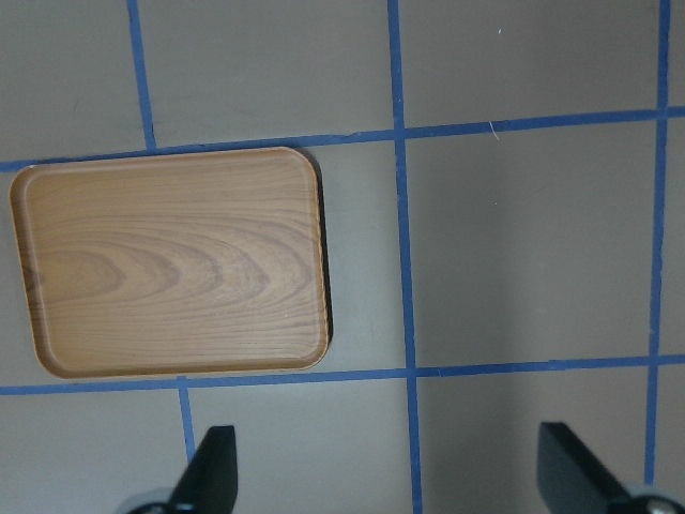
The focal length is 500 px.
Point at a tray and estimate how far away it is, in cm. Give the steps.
Location: (169, 262)
Edges: (23, 276), (322, 255)
Apparent span = sqrt((322 - 23)**2 + (276 - 255)**2) = 300 px
Physical span ~ 30.8 cm
Distance from the camera = focal length * physical span / apparent span = 500 * 30.8 / 300 = 51.3 cm
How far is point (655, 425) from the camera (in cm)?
50.1
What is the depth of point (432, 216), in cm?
47.7
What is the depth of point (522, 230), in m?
0.475
